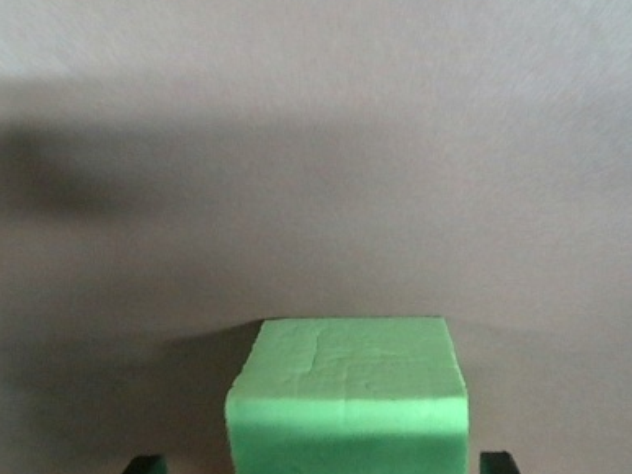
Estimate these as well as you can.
Question: Determine whether the point at (62, 456) is located at a distance greater than 340 millimeters from the camera. (yes/no)
Answer: no

Question: How far is the point at (84, 286) from where the picture was taken? Answer in mm.
Answer: 213

Question: What's the depth to the point at (448, 136)? Answer in mm.
Answer: 190

Question: Distance from the point at (62, 456) to the point at (84, 286)? Answer in mm.
Answer: 64

